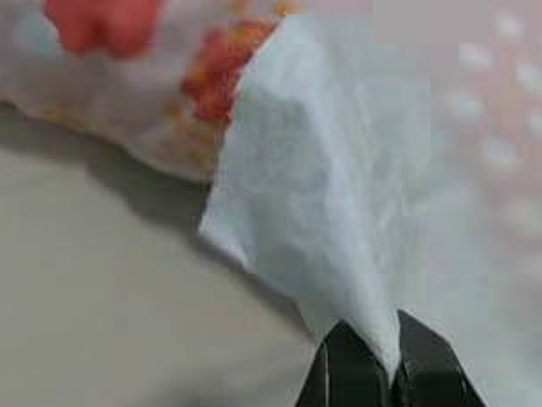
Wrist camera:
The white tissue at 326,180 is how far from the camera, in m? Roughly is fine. approx. 0.10 meters
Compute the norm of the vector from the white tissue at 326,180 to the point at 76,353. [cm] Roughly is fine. approx. 29 centimeters
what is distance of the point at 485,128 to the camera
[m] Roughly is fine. approx. 0.28 meters
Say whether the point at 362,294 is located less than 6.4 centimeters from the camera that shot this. no
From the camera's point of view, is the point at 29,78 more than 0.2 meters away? yes
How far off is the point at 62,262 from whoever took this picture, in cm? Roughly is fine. approx. 38 centimeters
